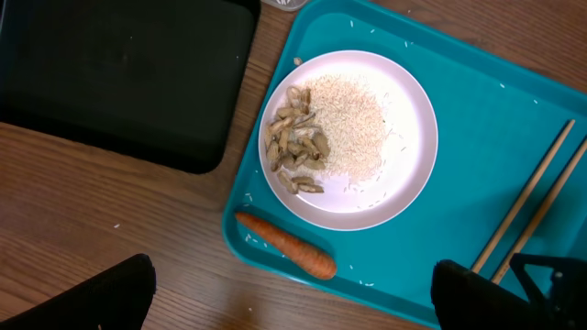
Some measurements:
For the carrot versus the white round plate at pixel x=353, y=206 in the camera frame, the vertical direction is down.
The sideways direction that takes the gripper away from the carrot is left.
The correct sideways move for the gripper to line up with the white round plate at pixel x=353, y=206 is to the right.
